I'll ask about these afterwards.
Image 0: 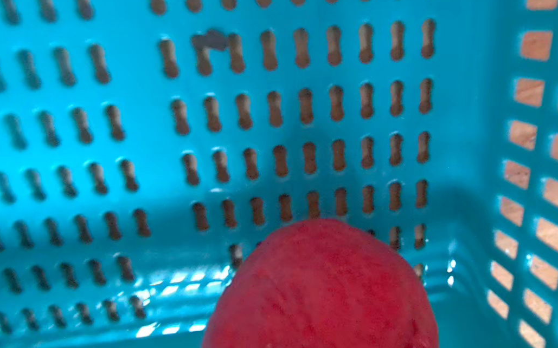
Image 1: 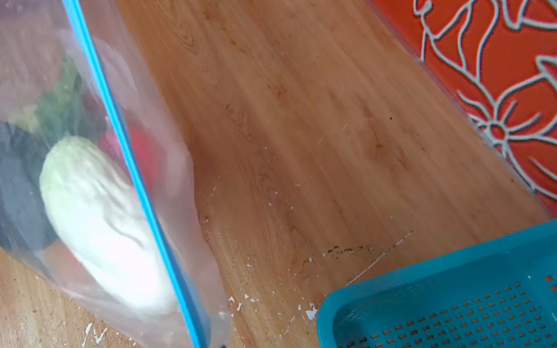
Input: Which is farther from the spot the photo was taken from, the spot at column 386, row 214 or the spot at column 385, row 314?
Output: spot at column 386, row 214
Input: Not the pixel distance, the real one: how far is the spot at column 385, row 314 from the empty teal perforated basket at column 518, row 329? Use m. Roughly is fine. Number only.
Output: 0.16
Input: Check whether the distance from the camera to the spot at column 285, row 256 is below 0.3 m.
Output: no
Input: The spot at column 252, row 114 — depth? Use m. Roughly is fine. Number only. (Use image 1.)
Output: 0.50
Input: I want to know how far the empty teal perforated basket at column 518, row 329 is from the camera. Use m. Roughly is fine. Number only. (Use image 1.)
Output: 0.46
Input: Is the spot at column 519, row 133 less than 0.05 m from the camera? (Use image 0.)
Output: no
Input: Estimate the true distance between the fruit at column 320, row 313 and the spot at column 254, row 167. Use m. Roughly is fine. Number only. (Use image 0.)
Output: 0.05
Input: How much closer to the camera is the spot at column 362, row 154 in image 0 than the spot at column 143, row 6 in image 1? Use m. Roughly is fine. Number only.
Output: 0.43
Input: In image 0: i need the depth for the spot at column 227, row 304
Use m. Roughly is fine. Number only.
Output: 0.09
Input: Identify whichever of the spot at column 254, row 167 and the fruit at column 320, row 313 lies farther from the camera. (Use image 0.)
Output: spot at column 254, row 167
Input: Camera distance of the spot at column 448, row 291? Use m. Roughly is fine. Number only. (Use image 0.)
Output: 0.13
